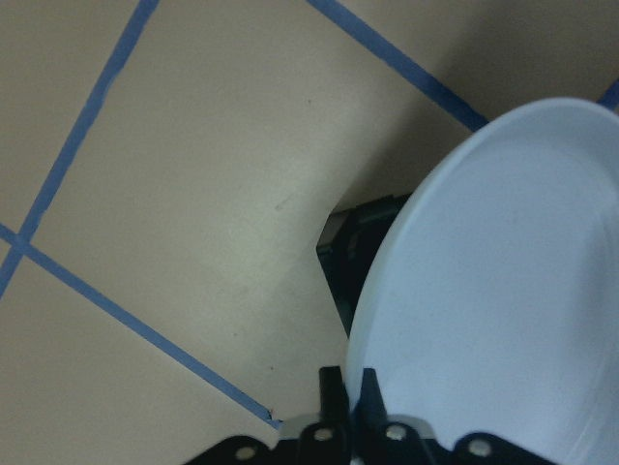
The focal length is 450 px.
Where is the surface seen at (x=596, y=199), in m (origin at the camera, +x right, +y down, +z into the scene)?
(0.128, -0.015, 0.202)

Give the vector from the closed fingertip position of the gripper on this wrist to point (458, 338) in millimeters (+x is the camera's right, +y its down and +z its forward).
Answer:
(50, -13, 29)

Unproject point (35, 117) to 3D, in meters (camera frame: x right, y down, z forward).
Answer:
(-0.199, -0.081, 0.319)

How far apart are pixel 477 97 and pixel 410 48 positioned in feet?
0.164

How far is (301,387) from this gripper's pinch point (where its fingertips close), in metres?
0.191

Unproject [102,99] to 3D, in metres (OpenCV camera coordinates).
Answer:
(-0.146, -0.091, 0.309)

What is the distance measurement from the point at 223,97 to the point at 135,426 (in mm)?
281

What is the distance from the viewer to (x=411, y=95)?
0.911 feet

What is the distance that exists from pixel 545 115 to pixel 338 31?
0.507 ft

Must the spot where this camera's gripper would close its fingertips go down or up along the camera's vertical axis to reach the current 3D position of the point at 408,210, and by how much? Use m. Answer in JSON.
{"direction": "up", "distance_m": 0.066}

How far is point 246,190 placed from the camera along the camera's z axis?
313mm

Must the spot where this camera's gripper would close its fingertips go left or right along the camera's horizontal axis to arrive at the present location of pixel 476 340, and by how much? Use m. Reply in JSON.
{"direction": "right", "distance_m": 0.058}

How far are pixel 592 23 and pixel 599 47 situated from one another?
1.4 centimetres

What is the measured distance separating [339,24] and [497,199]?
15.9 centimetres

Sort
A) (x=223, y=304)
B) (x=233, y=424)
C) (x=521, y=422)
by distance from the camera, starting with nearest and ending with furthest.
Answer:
(x=521, y=422), (x=223, y=304), (x=233, y=424)

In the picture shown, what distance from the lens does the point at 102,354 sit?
0.363 m

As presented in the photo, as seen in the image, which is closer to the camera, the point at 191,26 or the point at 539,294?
the point at 539,294

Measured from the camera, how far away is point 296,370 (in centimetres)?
33.8

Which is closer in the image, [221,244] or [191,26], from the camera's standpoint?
[191,26]

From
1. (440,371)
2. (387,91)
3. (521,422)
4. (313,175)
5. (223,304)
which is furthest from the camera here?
(223,304)

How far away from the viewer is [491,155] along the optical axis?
17.3 centimetres

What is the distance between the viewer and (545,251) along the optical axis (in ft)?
0.656

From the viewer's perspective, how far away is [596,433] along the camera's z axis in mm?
225

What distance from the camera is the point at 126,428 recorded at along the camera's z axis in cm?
37.9

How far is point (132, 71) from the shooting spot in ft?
0.988

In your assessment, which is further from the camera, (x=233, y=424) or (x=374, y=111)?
(x=233, y=424)

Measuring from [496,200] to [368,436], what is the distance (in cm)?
11.0
